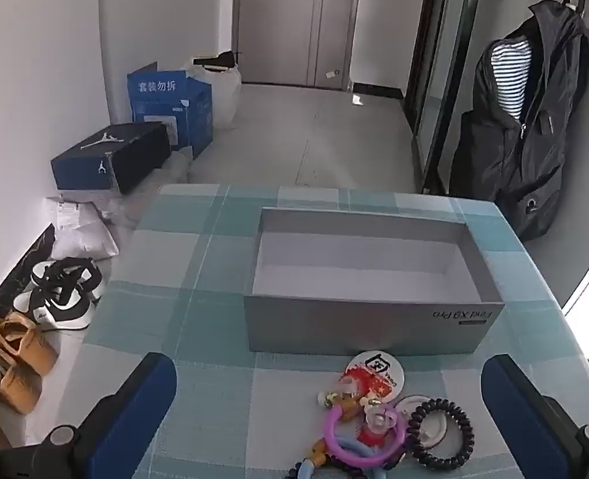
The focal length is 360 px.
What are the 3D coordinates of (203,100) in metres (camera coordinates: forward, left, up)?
(1.381, 0.388, 0.581)

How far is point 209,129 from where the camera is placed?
59.64 inches

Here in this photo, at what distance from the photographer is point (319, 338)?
24.3 cm

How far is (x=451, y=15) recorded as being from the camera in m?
1.029

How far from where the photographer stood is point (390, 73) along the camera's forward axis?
2258 mm

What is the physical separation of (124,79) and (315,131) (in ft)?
3.116

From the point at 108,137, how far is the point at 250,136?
0.740 meters

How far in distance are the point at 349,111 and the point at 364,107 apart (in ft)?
0.502

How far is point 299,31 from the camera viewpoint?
86.10 inches

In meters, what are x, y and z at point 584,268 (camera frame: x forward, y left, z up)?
(0.419, -0.446, -0.040)

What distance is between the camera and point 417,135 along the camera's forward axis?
1557 mm

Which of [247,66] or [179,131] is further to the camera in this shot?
[247,66]

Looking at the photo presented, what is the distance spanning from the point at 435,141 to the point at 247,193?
85.0 centimetres

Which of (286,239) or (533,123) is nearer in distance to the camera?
(286,239)

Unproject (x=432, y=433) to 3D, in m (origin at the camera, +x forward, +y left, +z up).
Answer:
(0.204, -0.092, -0.132)

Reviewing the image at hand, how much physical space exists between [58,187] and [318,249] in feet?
3.272

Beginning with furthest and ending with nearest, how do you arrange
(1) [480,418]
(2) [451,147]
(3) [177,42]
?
(3) [177,42]
(2) [451,147]
(1) [480,418]

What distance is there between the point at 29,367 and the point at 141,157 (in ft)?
2.235

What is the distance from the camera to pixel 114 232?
1.010m

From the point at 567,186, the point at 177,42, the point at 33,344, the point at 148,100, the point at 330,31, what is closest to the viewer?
the point at 567,186

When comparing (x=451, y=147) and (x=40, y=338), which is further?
(x=451, y=147)

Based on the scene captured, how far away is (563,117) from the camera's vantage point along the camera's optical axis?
16.23 inches

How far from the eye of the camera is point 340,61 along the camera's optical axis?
2.273 meters
